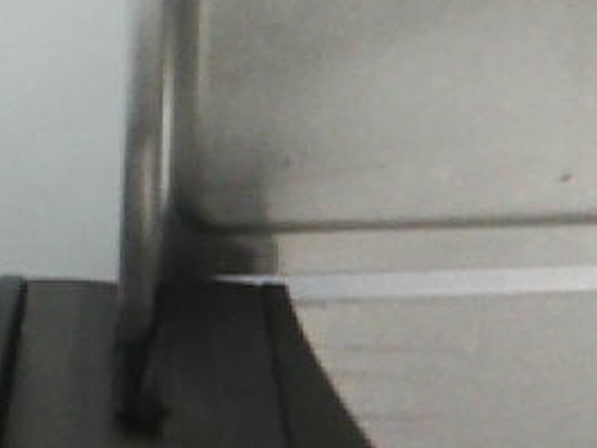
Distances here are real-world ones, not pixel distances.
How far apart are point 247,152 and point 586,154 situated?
0.047 metres

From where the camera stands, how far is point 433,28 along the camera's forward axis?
0.458ft

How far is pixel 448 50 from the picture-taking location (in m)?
0.142

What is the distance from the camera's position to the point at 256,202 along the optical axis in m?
0.136

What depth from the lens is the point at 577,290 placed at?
181 mm

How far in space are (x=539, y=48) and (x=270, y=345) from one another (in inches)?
2.33

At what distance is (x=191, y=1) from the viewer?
121 mm

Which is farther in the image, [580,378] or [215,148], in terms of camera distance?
[580,378]

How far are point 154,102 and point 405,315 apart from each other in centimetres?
7.0

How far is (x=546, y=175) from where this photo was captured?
154 mm

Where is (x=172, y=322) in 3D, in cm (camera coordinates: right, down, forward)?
(-1.2, 1.0, 11.2)

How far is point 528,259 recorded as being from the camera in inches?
6.37

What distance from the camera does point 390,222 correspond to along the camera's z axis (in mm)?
146

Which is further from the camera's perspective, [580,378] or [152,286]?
[580,378]

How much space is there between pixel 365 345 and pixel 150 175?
0.066 m

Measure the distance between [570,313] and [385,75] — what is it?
0.062 m

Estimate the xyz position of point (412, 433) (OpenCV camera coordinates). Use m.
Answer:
(0.017, 0.032, 0.186)

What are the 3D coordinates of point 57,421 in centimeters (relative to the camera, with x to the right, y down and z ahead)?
(-2.1, 1.7, 9.9)

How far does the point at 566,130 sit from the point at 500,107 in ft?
0.033

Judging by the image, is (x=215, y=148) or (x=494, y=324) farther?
(x=494, y=324)

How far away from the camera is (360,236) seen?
145 millimetres
